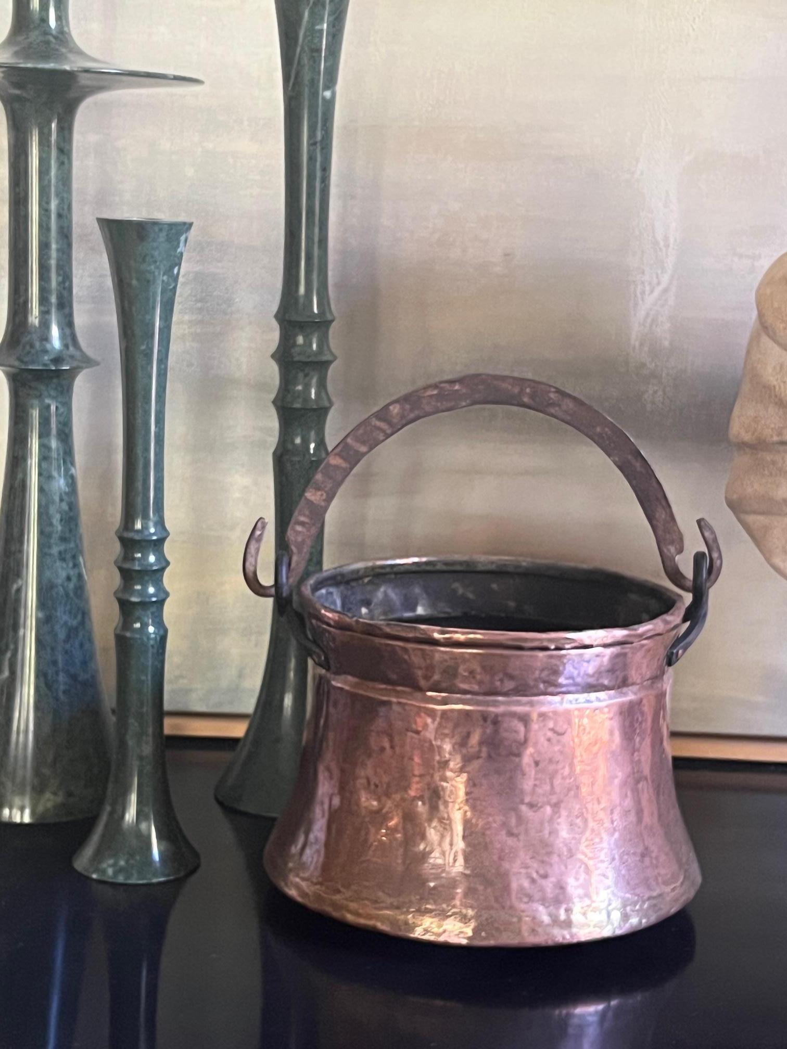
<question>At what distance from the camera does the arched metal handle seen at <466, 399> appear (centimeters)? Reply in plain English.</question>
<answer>I'd estimate 111.4 centimetres.</answer>
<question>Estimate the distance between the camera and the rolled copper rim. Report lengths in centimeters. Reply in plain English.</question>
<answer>Somewhere near 100.4 centimetres.</answer>
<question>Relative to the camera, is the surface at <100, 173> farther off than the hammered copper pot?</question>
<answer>yes</answer>
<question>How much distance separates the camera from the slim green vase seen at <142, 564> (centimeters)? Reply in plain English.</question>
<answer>Its depth is about 109.2 centimetres.</answer>
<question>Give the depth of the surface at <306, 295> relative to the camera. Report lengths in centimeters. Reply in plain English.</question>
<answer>I'd estimate 119.4 centimetres.</answer>
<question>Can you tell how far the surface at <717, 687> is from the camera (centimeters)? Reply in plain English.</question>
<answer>About 133.6 centimetres from the camera.</answer>
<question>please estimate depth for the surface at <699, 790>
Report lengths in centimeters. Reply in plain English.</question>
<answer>127.9 centimetres or so.</answer>
